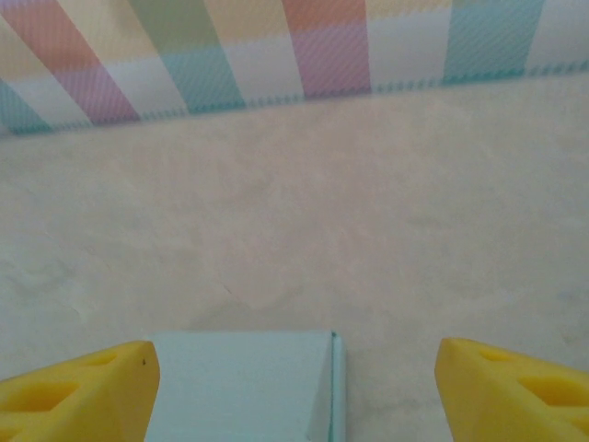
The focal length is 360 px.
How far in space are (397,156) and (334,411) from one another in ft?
0.837

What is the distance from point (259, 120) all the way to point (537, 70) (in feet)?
1.088

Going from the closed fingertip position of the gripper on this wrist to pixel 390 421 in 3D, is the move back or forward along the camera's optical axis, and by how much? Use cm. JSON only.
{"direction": "forward", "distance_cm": 16.1}

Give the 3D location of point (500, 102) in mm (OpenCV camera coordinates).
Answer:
(229, -130, 390)

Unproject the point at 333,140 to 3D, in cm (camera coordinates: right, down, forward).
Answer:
(5.0, -9.4, 41.6)

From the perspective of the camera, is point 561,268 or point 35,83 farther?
point 35,83

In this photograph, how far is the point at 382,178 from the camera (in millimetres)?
371

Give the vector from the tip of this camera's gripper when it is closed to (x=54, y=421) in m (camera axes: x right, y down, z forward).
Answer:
(-0.040, -0.003, -0.035)

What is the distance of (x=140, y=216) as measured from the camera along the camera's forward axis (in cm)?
42.1

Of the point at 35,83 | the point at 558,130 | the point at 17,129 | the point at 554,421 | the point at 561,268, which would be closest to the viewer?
the point at 554,421

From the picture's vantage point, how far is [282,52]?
0.439 meters

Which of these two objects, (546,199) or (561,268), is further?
(546,199)

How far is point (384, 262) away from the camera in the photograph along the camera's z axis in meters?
0.320

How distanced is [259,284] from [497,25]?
371mm

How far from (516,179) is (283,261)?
0.231m

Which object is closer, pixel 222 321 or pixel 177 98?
pixel 222 321

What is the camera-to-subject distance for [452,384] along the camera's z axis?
0.085m

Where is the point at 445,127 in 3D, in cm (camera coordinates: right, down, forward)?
(16.8, -10.2, 38.8)

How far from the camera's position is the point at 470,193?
0.337m

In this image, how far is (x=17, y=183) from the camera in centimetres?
51.5

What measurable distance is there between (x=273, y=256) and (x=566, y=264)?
244 mm

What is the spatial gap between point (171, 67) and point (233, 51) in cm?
9.2

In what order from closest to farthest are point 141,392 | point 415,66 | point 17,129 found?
point 141,392, point 415,66, point 17,129

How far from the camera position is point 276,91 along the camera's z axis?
19.15 inches

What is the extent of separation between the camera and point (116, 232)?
41.6 cm

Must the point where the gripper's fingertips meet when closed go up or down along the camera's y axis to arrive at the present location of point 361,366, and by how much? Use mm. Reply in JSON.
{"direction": "down", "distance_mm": 77}

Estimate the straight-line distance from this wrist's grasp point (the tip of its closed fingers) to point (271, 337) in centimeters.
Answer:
18.6
